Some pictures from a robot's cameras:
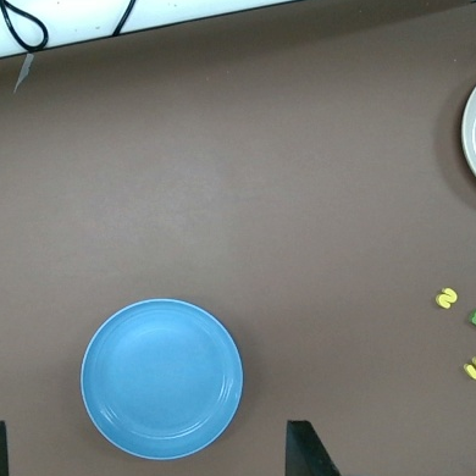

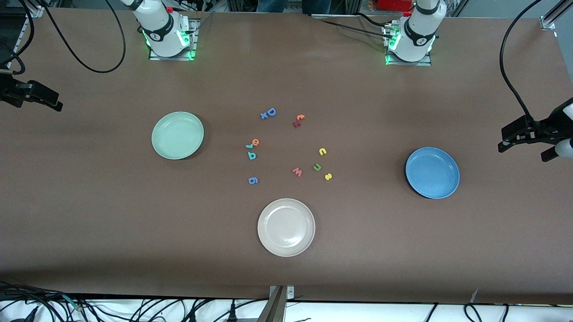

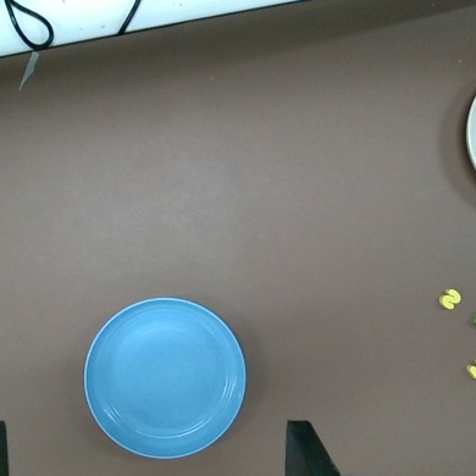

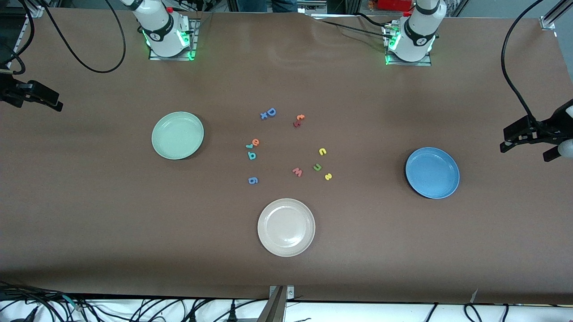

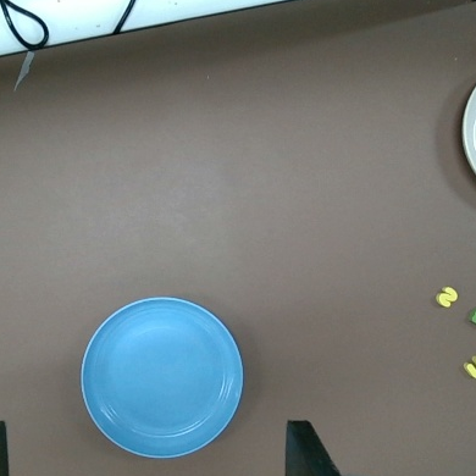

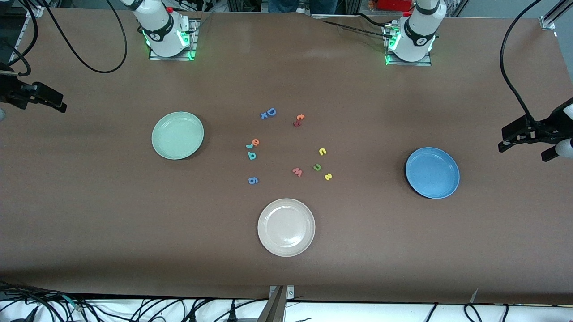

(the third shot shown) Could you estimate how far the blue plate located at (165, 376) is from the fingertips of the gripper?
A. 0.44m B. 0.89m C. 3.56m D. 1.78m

A

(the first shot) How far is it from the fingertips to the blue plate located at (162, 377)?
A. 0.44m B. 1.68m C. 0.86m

A

